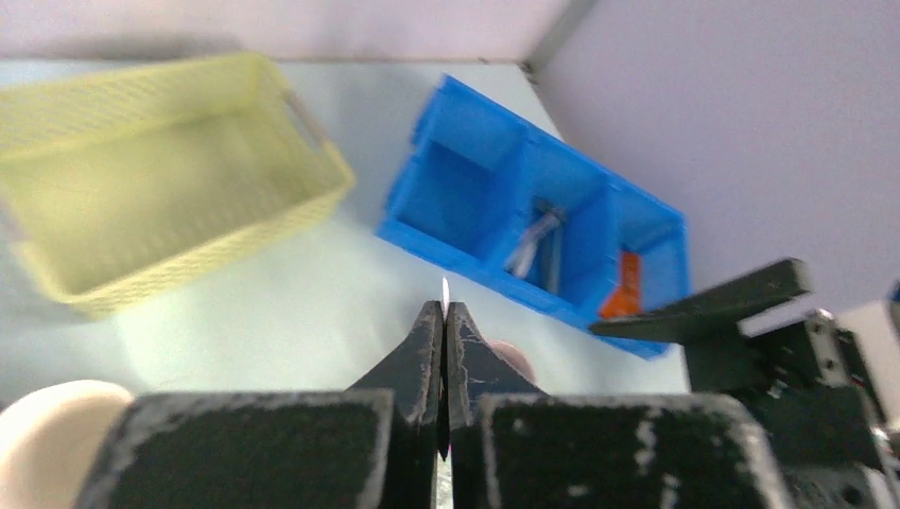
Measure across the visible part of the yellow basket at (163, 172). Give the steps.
Real size ~ 22.0 cm
Opposite edges: (124, 70), (207, 269)
Size in the image = sqrt((207 - 124)**2 + (269 - 70)**2) = 216 px
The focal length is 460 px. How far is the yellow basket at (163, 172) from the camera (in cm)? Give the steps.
Depth = focal length * real size / size in the image = 460 * 22.0 / 216 = 46.9 cm
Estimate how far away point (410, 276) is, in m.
0.601
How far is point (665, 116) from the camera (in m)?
0.801
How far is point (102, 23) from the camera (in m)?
0.517
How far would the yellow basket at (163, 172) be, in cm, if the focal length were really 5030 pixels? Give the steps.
Depth = focal length * real size / size in the image = 5030 * 22.0 / 216 = 512.3 cm
